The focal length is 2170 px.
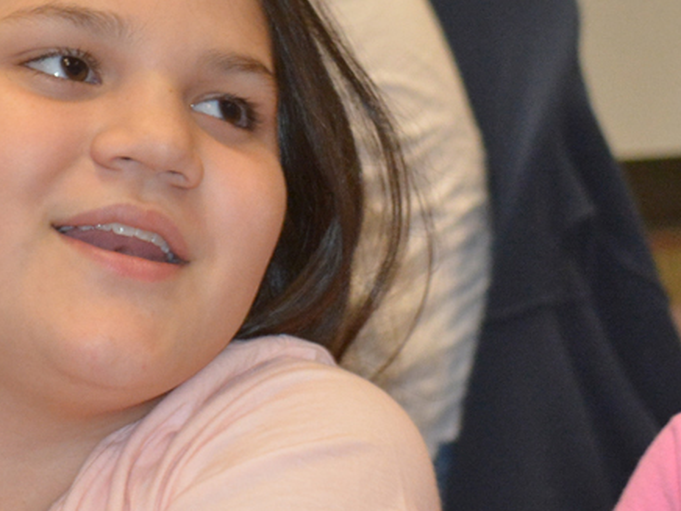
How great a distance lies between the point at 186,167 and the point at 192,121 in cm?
5

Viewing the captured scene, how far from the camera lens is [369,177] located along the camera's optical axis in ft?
5.26

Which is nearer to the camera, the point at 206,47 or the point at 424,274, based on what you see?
the point at 206,47

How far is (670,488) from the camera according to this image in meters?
1.21

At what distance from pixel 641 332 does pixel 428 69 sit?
272 millimetres

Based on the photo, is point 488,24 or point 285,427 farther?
point 488,24

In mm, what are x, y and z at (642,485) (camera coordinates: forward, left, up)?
(1224, -172, -131)

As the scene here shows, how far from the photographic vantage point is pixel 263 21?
1.15m

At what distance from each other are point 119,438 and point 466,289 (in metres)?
0.56

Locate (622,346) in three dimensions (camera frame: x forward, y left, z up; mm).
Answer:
(1748, -229, -73)

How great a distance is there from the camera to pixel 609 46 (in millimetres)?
4012

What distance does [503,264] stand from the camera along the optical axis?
165 cm

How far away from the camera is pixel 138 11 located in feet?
3.57

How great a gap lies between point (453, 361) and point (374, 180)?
16cm

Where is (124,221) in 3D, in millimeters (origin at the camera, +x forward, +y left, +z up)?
(1060, 103, 16)

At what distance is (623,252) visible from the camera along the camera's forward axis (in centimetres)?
173

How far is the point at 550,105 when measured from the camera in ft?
5.45

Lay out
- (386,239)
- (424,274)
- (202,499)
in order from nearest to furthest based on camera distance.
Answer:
(202,499)
(386,239)
(424,274)

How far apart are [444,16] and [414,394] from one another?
1.42ft

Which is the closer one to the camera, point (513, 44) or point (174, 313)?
point (174, 313)

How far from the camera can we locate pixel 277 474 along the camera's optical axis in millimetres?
1035

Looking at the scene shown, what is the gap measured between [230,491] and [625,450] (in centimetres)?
72

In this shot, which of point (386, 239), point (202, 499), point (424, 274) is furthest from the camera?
point (424, 274)
